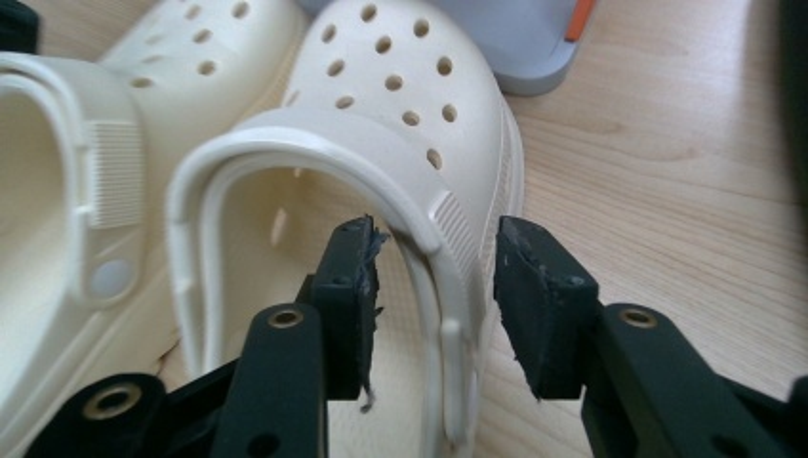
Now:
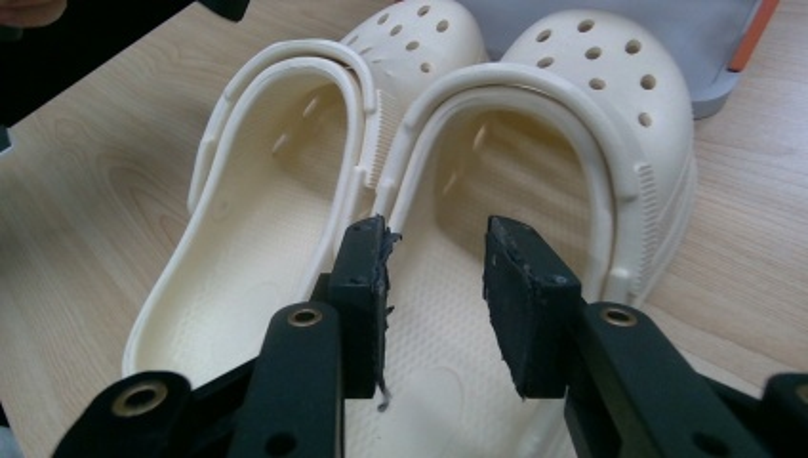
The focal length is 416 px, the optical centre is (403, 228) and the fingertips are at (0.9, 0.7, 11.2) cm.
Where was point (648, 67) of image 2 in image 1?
[442, 49]
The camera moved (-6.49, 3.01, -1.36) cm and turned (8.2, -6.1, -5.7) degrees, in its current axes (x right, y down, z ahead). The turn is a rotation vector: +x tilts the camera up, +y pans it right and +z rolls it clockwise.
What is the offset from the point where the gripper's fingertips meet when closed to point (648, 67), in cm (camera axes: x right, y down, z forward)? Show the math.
Same point in image 1: (442, 49)
Lens distortion: small
Without the rotation = (442, 49) rotated by (-8.2, 6.1, 5.7) degrees = (499, 120)
Parallax in x = 499 − 648 = -149 px
Pixels from centre = 499 − 403 = 96 px
Depth = (focal length × move right − pixels from centre × move ahead) ÷ parallax = (416 × (-6.49) − 96 × (-1.36)) ÷ (-149) = (-2699.84 − (-130.56)) ÷ (-149) = -2569.28 ÷ (-149) = 17.2 cm
Right of the camera ≈ 10.3 cm
Down from the camera ≈ -6.7 cm
From the fingertips = (right, down, depth) − fingertips = (10.3, -6.7, 17.2) − (0.9, 0.7, 11.2) = (9.4, -7.4, 6.0) cm
If I closed now, would that point be between the fingertips? no
